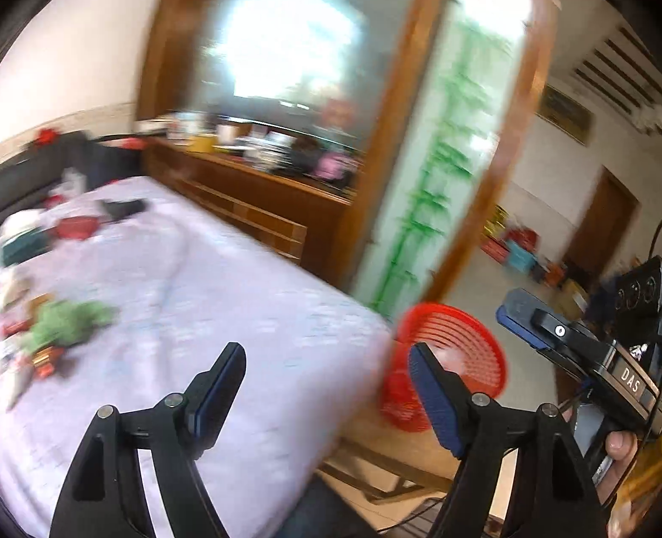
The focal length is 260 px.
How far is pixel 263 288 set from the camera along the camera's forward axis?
0.417 m

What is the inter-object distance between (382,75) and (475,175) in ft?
1.168

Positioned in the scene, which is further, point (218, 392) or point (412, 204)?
point (412, 204)

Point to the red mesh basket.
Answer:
(455, 355)

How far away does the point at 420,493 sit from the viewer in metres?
0.461

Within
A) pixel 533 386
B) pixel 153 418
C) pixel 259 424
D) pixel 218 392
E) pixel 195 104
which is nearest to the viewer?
pixel 153 418

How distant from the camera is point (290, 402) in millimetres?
273

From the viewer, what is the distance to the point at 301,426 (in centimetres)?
25.0

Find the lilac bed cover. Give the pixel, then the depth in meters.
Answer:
(227, 300), 0.378 meters

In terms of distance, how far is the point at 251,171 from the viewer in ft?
2.156

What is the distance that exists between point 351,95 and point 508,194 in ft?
11.870

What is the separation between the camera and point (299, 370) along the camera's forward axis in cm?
31.2

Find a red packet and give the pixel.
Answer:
[76,227]

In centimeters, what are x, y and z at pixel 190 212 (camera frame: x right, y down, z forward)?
(-32.9, -13.4, 54.2)

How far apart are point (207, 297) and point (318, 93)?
2.120ft

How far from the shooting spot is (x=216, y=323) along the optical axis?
0.336 meters

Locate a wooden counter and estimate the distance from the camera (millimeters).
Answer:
(261, 180), 661 millimeters

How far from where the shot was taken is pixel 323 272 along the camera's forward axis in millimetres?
728

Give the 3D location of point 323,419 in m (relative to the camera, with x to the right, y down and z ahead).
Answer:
(-0.009, 0.173, 0.265)

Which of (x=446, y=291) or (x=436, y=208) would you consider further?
(x=436, y=208)

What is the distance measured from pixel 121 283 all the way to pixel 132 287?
1.06 inches
